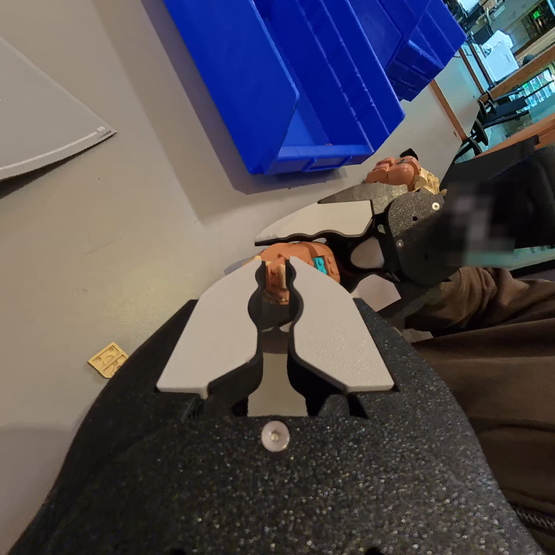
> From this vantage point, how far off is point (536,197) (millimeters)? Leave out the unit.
105
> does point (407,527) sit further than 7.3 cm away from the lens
No
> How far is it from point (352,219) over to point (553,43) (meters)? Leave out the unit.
6.679
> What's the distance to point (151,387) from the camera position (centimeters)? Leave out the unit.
6.3
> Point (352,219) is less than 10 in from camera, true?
Yes
